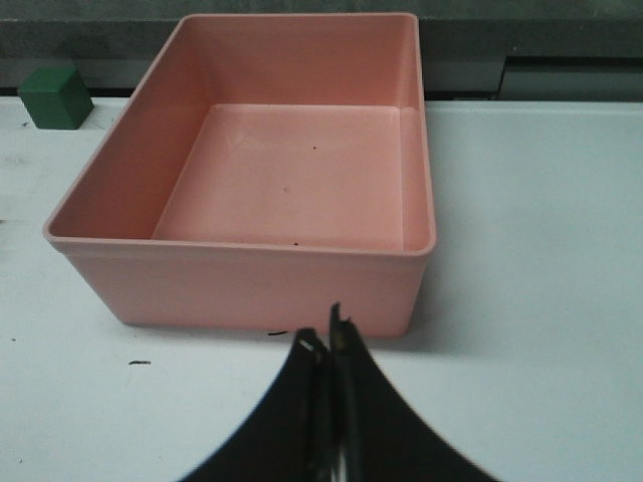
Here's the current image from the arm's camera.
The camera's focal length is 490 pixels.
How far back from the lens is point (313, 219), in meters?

0.443 m

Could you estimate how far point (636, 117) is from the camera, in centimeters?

52.8 cm

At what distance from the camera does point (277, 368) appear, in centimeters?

34.6 cm

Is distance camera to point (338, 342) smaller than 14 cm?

yes

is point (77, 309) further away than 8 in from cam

yes

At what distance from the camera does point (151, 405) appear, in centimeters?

33.1 cm

